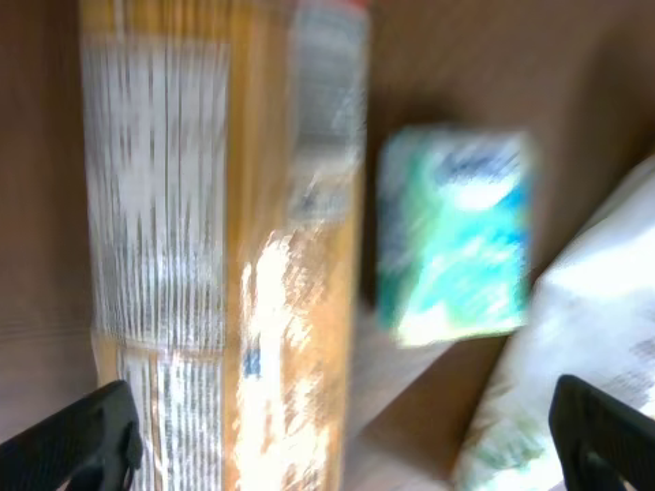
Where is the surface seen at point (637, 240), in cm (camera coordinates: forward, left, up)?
(17.0, -12.4, 0.2)

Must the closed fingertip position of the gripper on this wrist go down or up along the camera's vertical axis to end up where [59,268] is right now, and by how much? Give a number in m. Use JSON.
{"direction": "up", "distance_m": 0.027}

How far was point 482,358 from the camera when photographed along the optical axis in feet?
0.634

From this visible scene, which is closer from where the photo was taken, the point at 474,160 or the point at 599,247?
the point at 474,160

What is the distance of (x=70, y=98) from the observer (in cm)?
13.5

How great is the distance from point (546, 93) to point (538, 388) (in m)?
0.122

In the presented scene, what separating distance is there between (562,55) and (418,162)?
8.7 centimetres

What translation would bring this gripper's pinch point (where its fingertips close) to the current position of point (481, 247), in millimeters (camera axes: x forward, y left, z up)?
(42, -45, 33)

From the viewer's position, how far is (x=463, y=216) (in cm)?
13.4

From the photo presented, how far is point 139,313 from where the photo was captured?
10.9cm

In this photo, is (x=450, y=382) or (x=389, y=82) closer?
(x=389, y=82)

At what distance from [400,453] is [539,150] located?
143 mm

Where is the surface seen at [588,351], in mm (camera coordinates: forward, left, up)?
(178, -109, -44)

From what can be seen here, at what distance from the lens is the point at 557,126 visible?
17.4cm

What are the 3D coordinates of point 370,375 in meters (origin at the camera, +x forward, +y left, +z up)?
(0.182, -0.018, -0.054)

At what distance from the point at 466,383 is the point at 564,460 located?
113mm

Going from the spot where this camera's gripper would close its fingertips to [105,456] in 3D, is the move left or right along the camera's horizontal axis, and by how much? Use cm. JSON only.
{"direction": "left", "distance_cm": 4.7}

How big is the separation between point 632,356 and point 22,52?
0.237 meters

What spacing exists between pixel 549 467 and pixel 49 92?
0.758ft

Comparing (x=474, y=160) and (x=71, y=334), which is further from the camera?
(x=71, y=334)

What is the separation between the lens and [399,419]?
0.626 ft

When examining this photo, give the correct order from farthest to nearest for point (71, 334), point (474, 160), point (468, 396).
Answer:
point (468, 396), point (71, 334), point (474, 160)

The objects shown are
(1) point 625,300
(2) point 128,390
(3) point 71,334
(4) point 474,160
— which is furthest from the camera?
(1) point 625,300

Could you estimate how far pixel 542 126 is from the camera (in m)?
0.173

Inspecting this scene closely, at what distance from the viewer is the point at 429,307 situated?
0.139m

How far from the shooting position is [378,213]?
6.50 inches

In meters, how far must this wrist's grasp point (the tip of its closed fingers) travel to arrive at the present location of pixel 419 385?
0.104
